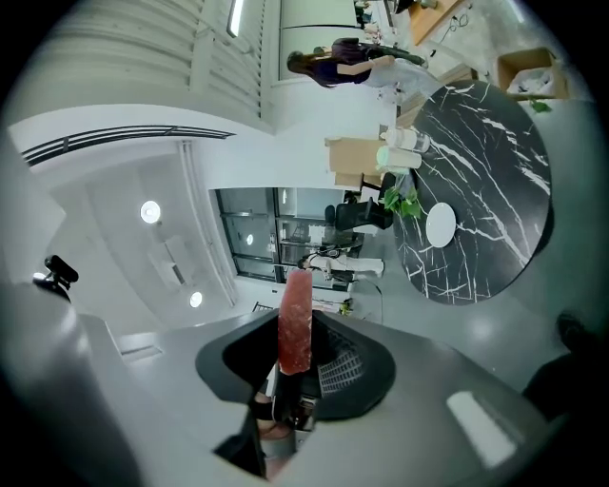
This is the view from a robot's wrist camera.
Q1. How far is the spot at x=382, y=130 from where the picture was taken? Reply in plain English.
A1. The spot at x=382, y=130 appears at a camera distance of 2.26m.

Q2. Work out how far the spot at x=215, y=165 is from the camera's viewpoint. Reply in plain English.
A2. Along the camera's viewing axis, the spot at x=215, y=165 is 3.19m out.

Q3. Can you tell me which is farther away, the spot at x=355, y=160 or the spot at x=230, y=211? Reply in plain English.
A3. Of the spot at x=355, y=160 and the spot at x=230, y=211, the more remote from the camera is the spot at x=230, y=211.

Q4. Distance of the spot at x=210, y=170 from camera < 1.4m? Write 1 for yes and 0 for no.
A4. 0

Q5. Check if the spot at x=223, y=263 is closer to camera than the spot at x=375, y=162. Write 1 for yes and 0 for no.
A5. 0

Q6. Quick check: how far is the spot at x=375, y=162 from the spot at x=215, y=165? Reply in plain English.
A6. The actual distance between the spot at x=375, y=162 and the spot at x=215, y=165 is close to 3.83m.

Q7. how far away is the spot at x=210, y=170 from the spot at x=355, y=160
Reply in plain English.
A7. Between the spot at x=355, y=160 and the spot at x=210, y=170, the distance is 3.63m.

